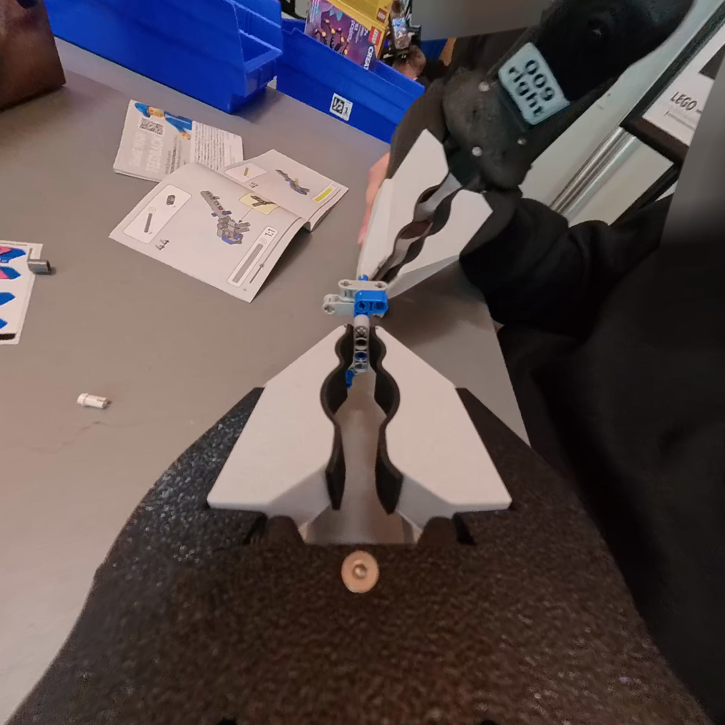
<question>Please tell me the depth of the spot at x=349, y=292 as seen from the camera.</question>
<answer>Around 14.2 centimetres.</answer>
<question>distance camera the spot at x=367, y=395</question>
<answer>Close to 20.9 centimetres.</answer>
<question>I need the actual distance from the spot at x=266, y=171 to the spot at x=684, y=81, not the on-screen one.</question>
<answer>Close to 66.4 centimetres.</answer>
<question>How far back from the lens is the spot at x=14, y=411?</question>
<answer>Approximately 13.4 centimetres.</answer>
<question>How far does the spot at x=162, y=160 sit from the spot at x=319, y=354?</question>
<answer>About 30.2 centimetres.</answer>
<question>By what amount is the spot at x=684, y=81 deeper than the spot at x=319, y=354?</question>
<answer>It's 36.3 centimetres deeper.</answer>
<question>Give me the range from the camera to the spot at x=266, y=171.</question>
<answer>33.5 centimetres or so.</answer>
